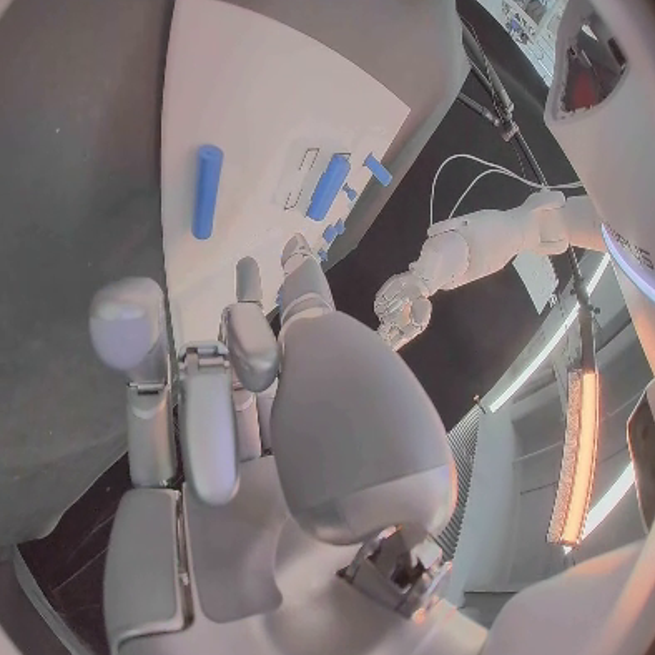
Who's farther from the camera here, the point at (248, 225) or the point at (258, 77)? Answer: the point at (248, 225)
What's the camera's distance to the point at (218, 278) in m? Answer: 0.207 m
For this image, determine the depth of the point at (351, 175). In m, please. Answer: 0.291 m
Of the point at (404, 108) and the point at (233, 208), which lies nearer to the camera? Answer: the point at (233, 208)
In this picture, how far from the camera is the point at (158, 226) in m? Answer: 0.108 m
